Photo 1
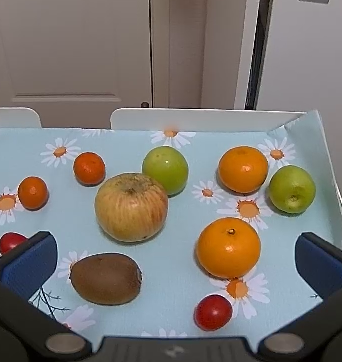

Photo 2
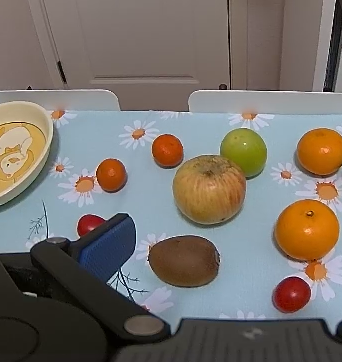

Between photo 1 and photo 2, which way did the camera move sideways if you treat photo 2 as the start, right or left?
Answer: right
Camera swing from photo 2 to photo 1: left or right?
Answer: right
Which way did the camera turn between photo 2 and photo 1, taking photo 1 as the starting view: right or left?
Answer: left
